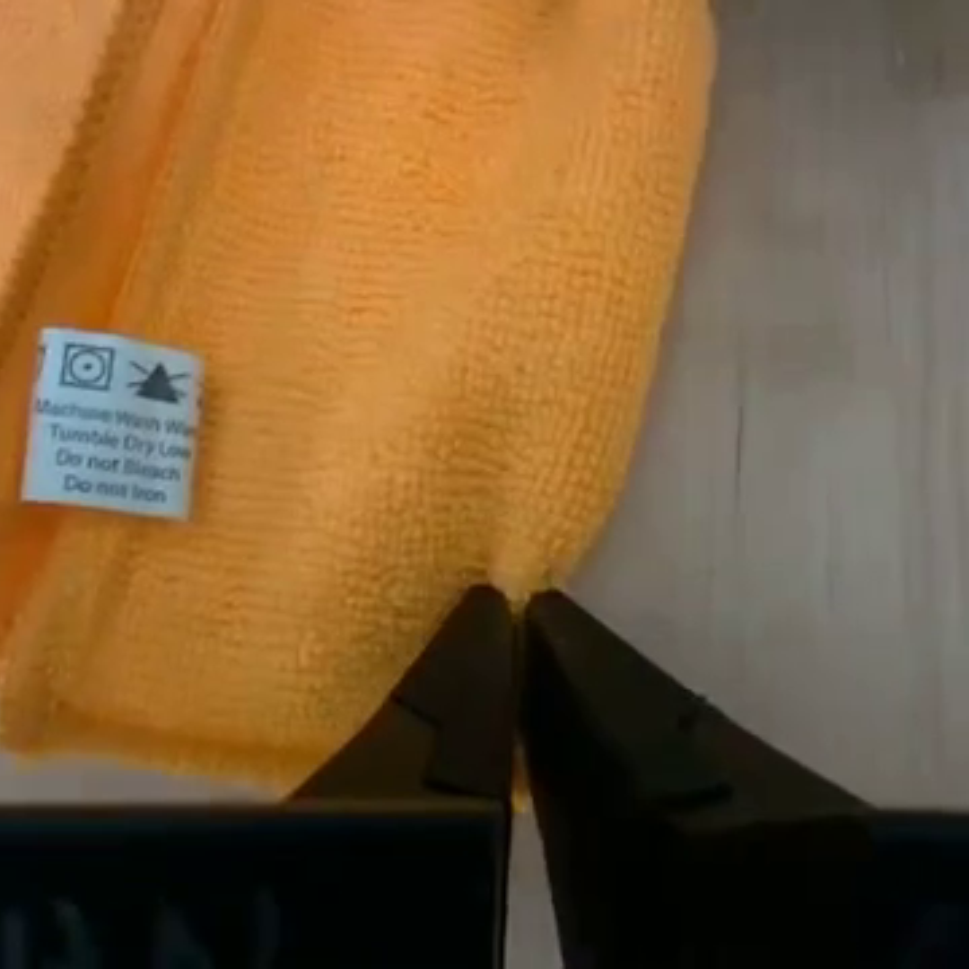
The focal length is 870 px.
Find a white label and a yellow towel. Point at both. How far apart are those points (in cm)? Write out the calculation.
White label: pixel (111, 448), depth ≈ 11.4 cm
Yellow towel: pixel (362, 203), depth ≈ 12.1 cm
Difference across the image ≈ 4.7 cm
Depth difference = 12.1 - 11.4 = 0.7 cm
Distance = sqrt(difference across the image^2 + depth difference^2) = sqrt(4.7^2 + 0.7^2) = 4.8 cm
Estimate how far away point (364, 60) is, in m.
0.12
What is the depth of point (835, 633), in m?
0.10
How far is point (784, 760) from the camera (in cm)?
6.5
